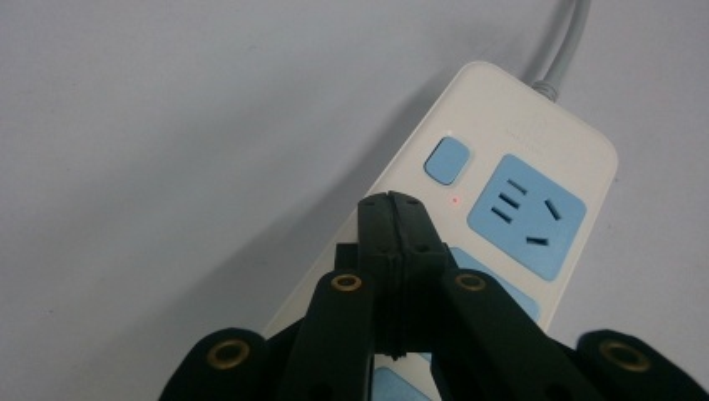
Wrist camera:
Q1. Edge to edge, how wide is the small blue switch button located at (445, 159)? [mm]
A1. 11 millimeters

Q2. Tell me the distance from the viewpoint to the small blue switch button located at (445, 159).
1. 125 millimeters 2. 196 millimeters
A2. 1

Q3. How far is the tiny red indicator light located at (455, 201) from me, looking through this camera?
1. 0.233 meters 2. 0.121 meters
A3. 2

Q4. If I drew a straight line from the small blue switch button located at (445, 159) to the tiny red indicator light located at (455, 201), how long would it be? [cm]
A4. 1.5 centimeters

